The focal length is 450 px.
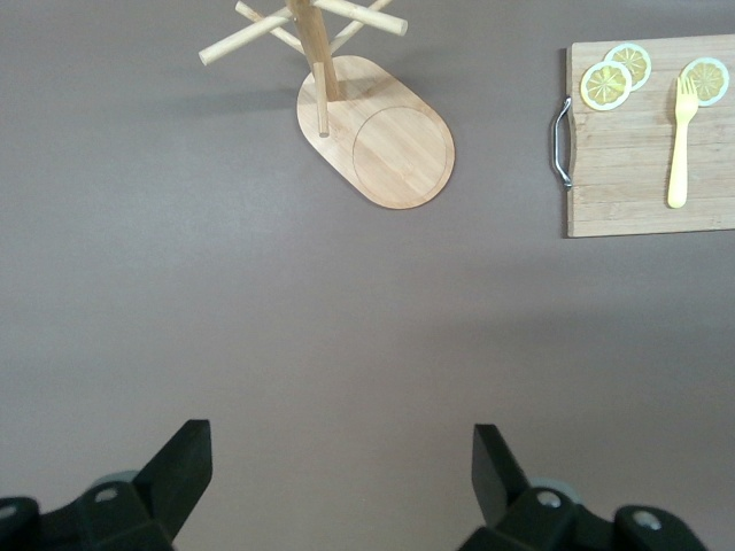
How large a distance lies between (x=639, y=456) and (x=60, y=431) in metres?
0.803

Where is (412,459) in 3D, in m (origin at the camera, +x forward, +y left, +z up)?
(0.614, -0.058, -0.248)

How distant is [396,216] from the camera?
58.1 centimetres

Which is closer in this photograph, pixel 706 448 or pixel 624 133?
pixel 624 133

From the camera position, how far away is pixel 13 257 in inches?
22.92

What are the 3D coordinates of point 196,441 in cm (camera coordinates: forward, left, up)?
(13.7, 5.4, -5.0)

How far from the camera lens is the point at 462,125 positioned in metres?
0.569

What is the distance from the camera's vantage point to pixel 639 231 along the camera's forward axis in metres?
0.568

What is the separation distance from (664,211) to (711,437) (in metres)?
0.326

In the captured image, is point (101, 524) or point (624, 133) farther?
point (624, 133)

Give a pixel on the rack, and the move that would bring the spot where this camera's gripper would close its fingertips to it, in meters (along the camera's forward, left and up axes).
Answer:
(391, 144), offset (0.396, -0.035, 0.234)

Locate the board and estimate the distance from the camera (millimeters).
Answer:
(642, 172), 559 millimeters

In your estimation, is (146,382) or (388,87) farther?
(146,382)

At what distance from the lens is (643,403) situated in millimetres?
608

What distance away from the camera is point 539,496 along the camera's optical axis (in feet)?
0.349

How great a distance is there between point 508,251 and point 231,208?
0.367 metres

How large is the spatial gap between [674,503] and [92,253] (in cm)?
87.0

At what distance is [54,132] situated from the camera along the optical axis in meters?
0.567

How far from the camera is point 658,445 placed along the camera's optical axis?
0.614 m
